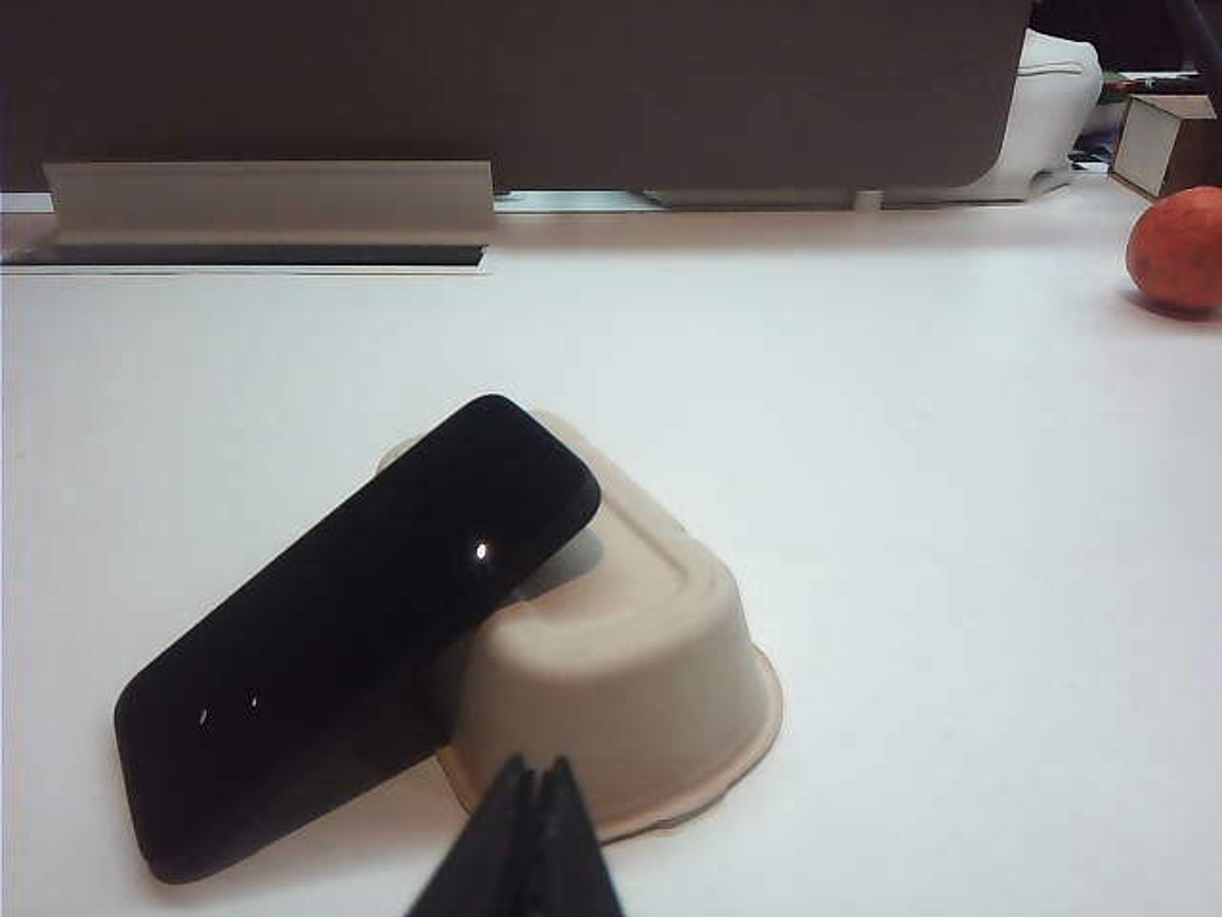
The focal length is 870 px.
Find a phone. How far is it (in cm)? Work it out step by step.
Location: (287, 705)
Opposite edges: (137, 833), (583, 465)
Apparent size = √((583 - 137)² + (833 - 465)²) = 578 px
Actual size ≈ 16.2 cm
Distance from the camera = focal length × actual size / apparent size = 870 × 16.2 / 578 = 24.4 cm
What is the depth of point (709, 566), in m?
0.28
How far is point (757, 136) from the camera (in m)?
0.74
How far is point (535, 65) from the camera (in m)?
0.70
